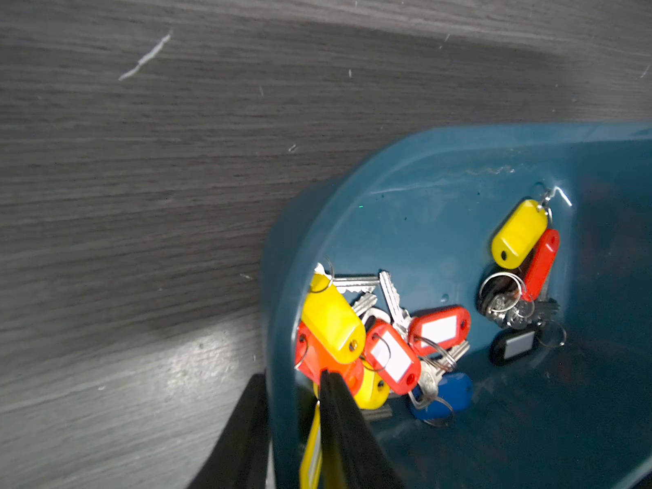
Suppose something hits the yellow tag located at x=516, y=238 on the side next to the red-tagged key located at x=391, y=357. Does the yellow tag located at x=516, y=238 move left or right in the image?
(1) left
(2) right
(2) right
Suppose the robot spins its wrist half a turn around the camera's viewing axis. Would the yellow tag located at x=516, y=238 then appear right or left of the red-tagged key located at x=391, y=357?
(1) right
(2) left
(2) left
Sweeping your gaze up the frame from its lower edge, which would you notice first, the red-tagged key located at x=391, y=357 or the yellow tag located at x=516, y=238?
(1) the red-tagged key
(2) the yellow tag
(1) the red-tagged key
